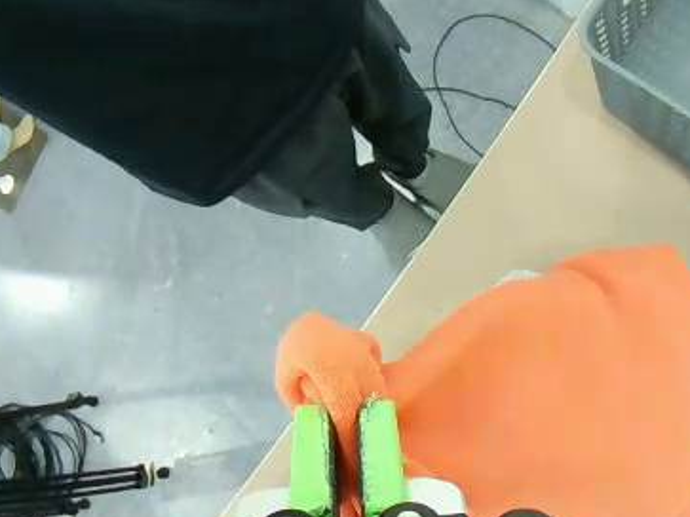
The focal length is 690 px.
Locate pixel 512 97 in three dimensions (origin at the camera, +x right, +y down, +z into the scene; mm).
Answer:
(386, -367, 1526)

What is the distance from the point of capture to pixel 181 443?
64.98 inches

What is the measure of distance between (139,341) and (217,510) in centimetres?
48.3

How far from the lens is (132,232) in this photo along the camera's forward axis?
5.896 feet

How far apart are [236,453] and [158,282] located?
1.596ft

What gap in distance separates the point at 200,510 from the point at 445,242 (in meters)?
1.274

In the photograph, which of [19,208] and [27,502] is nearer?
[27,502]

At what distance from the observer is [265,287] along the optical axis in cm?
162.6

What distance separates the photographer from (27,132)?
6.503 ft

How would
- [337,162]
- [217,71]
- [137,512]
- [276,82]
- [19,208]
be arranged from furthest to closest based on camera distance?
1. [19,208]
2. [137,512]
3. [337,162]
4. [276,82]
5. [217,71]

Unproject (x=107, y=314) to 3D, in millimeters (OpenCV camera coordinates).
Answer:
(-643, 154, 1792)

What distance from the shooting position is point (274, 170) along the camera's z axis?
2.640ft

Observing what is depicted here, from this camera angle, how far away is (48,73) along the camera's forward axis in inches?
19.48

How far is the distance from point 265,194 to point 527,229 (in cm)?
39.5

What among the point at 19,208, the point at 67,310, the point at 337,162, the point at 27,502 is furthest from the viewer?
the point at 19,208

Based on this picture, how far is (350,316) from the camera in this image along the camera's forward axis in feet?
5.056

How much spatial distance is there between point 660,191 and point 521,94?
1047mm

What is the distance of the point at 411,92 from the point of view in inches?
39.70

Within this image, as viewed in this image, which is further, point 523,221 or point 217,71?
point 217,71

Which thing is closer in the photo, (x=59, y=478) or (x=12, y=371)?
(x=59, y=478)

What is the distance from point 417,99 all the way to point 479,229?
51.7cm

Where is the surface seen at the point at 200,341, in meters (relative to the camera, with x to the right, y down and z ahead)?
(-0.356, 0.205, 1.670)

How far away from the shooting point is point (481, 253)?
581 mm
